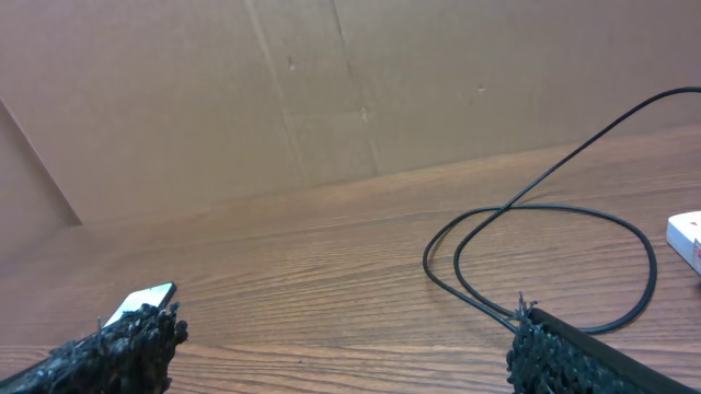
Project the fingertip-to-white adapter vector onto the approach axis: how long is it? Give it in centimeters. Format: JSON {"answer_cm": 19.2}
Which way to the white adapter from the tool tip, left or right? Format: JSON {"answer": "right"}
